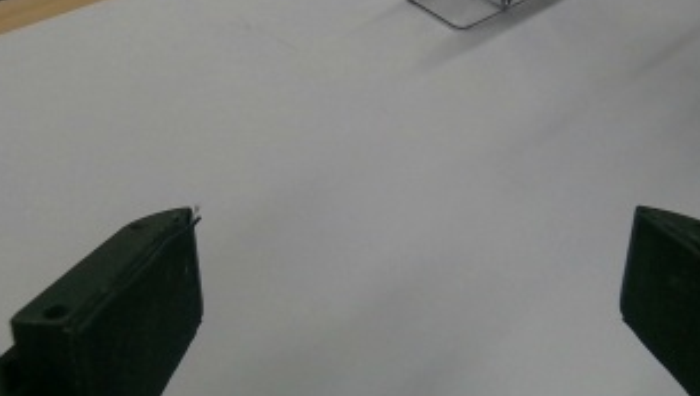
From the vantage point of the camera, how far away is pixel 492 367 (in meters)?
0.184

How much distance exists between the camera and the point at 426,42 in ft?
1.050

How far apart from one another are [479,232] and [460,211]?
0.014 m

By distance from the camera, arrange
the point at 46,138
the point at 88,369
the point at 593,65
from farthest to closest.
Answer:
the point at 593,65
the point at 46,138
the point at 88,369

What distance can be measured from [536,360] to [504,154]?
0.357 feet

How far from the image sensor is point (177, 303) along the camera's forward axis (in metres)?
0.086

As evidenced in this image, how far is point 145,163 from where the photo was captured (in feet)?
0.843

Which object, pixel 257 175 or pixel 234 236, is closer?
pixel 234 236

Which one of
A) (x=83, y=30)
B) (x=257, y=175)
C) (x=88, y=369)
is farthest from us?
(x=83, y=30)

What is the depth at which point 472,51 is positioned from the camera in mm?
313

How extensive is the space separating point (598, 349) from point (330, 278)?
0.109 metres

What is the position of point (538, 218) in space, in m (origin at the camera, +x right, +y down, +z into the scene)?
(0.088, 0.010, 0.228)

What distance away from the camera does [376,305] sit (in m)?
0.202

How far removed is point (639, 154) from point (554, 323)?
115mm

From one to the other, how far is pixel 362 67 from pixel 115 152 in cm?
14.8

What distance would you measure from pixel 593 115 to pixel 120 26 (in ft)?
1.009

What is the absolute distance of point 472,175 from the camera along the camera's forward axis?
0.246 m

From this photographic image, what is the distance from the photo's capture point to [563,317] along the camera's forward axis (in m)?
0.196

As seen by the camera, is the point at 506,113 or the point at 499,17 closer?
the point at 506,113

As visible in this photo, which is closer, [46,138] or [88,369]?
[88,369]

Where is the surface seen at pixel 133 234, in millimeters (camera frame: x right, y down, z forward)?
(-36, 6, 84)

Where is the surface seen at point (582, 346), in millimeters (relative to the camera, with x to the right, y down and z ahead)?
(90, 57, 188)

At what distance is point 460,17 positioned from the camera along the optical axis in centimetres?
32.1
